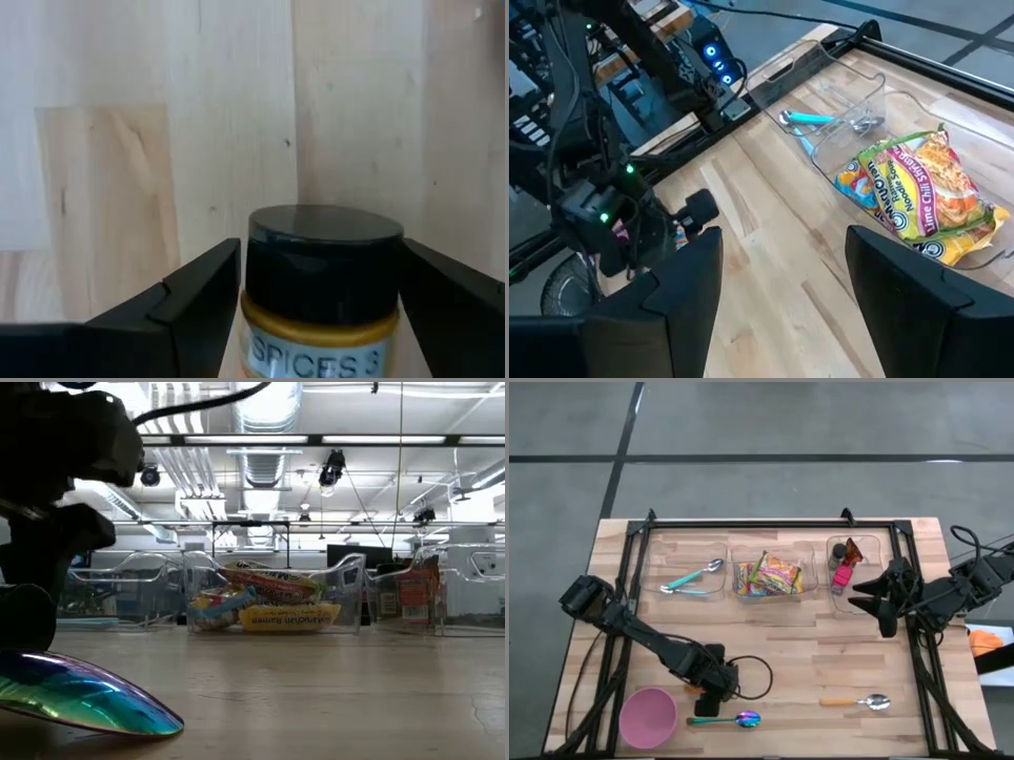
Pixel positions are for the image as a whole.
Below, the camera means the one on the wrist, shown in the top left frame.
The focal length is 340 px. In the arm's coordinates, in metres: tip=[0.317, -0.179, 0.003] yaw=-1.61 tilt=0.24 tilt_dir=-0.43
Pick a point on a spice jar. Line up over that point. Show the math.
Spice jar: pixel (320, 289)
Where the gripper would land: (320, 250)
Offset right in the image ~ -0.006 m
Offset up in the image ~ 0.000 m
Image right, in the arm's axes = (cos(yaw), sin(yaw)) = (cos(-1.61), sin(-1.61)) = (-0.039, -0.999)
Image up, in the arm's axes = (-sin(yaw), cos(yaw)) = (0.999, -0.039)
Move = offset right * image right + offset up * image up = -0.006 * (-0.039, -0.999) + 0.000 * (0.999, -0.039) = (0.000, 0.006) m
New position = tip + move = (0.317, -0.179) + (0.000, 0.006) = (0.317, -0.173) m
Length of the move = sqrt(0.000**2 + 0.006**2) = 0.006 m
Lined up before moving (within 0.02 m)? 0.006 < 0.02, so yes
